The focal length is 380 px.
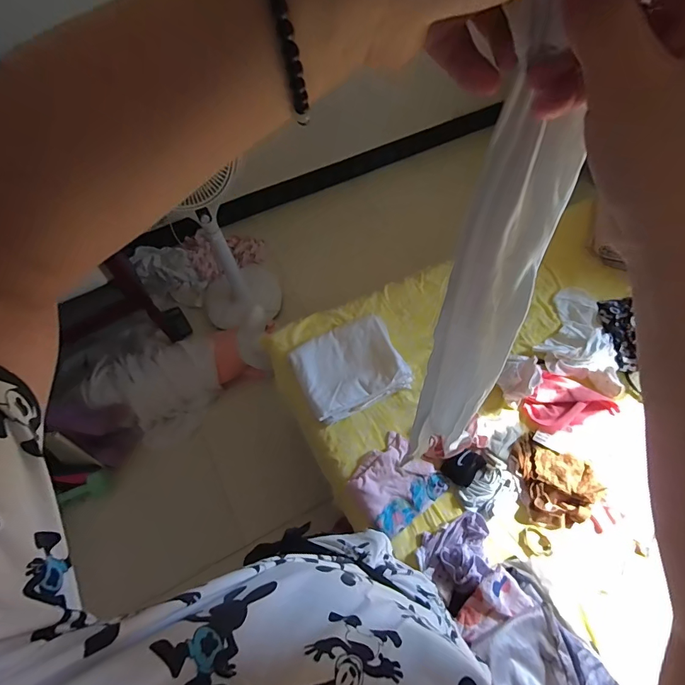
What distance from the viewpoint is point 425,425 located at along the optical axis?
519 millimetres

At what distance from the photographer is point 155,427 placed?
4.747ft

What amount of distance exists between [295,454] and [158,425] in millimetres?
524

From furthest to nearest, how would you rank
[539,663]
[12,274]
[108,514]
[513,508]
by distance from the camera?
[108,514] → [513,508] → [539,663] → [12,274]

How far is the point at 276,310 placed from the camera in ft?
5.75

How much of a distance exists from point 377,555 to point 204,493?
1.13m

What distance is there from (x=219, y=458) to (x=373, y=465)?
0.80 meters

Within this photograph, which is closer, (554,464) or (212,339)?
(554,464)

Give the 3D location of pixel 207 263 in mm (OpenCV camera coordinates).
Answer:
(-614, -346, 1813)

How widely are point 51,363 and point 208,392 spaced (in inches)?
53.80

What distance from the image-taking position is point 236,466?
1.45 m

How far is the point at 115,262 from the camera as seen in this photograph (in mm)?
1286

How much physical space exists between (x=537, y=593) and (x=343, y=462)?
47.6 centimetres

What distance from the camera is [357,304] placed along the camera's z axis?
1.14 metres

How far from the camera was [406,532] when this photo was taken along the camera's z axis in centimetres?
83.0

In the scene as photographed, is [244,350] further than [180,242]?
No

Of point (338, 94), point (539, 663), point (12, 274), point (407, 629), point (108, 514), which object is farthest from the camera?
point (338, 94)

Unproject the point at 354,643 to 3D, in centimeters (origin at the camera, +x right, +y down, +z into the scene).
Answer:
(0.7, 18.0, 21.4)

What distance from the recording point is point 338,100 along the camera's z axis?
186.8 centimetres

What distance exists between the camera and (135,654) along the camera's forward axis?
6.59 inches

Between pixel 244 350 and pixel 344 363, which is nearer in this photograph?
pixel 344 363

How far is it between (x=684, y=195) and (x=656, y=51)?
1.95 inches

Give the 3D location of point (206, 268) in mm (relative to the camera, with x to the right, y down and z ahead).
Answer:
(-616, -322, 1808)
